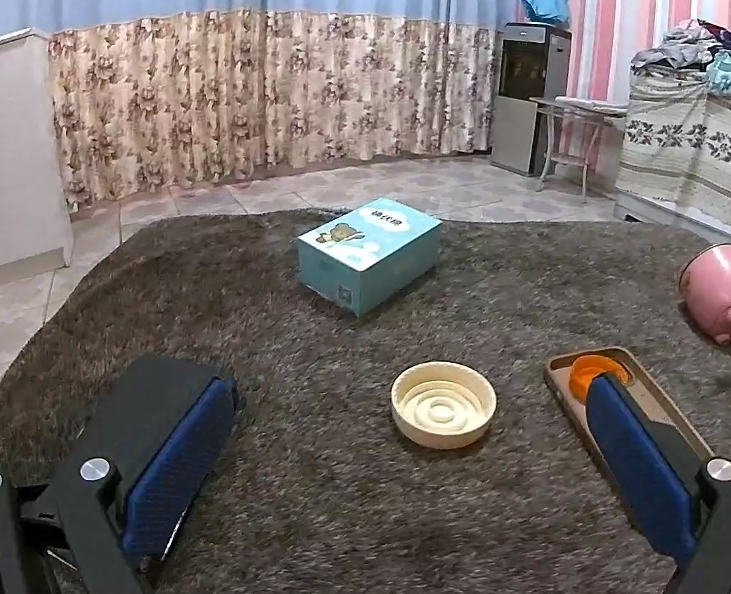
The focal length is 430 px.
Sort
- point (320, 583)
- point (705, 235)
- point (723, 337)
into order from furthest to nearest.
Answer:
1. point (705, 235)
2. point (723, 337)
3. point (320, 583)

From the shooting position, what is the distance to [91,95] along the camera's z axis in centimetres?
164.8

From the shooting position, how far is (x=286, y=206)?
2018mm

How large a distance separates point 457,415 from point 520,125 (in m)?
2.752

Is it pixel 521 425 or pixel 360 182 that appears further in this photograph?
pixel 360 182

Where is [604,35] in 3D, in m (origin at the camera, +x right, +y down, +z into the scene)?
(1.481, -1.631, 2.066)

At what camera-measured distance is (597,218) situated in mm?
1984

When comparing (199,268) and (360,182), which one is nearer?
(199,268)

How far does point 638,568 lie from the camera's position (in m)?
0.150

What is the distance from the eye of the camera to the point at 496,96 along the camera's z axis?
265.5 cm

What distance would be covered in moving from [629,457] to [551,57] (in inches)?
113.63

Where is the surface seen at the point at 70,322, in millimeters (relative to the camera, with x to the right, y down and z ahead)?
(-251, 27, 307)

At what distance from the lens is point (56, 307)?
3.992 feet

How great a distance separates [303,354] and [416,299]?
11.0 cm

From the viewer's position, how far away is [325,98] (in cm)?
232.4

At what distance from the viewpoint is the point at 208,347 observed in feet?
0.983

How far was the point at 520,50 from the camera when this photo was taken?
7.789 feet

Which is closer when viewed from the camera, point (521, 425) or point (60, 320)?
point (521, 425)

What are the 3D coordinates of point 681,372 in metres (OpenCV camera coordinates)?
(0.237, 0.064, 0.264)

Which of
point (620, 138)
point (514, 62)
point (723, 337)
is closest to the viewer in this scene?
point (723, 337)

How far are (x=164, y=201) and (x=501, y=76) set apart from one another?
226.6 centimetres

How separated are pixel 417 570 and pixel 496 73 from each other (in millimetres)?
3134

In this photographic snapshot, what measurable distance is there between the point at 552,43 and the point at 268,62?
175.0 centimetres
